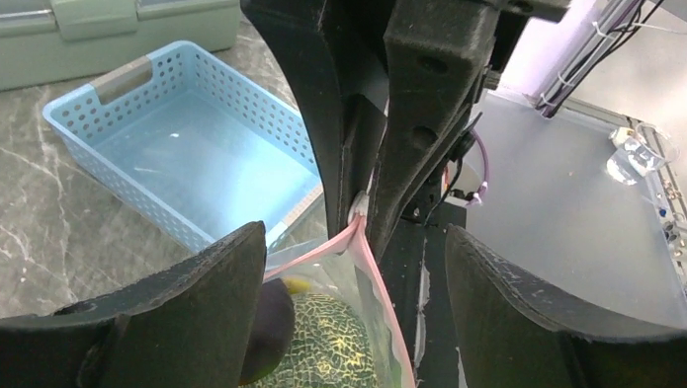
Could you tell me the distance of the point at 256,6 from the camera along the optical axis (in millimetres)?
101

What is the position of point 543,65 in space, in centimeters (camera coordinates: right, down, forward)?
(38.8, -25.0, 79.5)

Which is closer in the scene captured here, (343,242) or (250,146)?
(343,242)

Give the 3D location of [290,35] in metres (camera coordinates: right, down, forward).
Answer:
(-0.013, -0.040, 0.106)

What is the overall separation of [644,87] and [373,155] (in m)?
1.02

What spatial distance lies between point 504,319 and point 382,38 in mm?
86

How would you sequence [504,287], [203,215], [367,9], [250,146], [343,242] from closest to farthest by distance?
[504,287], [367,9], [343,242], [203,215], [250,146]

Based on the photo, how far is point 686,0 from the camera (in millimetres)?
617

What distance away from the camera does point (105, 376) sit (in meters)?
0.06

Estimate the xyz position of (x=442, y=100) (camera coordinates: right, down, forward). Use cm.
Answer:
(2.6, -2.4, 10.8)

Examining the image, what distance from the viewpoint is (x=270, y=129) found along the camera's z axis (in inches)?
24.03

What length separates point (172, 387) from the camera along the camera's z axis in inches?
3.26

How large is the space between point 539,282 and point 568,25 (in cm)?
80.2

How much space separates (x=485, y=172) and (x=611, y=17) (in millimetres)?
335

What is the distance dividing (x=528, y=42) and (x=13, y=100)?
817 millimetres

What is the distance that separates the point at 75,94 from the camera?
1.644 feet

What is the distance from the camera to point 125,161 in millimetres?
559

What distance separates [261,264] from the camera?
146mm

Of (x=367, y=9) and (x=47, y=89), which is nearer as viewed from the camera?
(x=367, y=9)

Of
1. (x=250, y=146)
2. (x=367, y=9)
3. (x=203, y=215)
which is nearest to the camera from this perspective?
(x=367, y=9)

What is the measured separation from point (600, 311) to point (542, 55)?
0.83 meters

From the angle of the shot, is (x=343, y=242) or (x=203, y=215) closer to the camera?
(x=343, y=242)

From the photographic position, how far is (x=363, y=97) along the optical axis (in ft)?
0.47
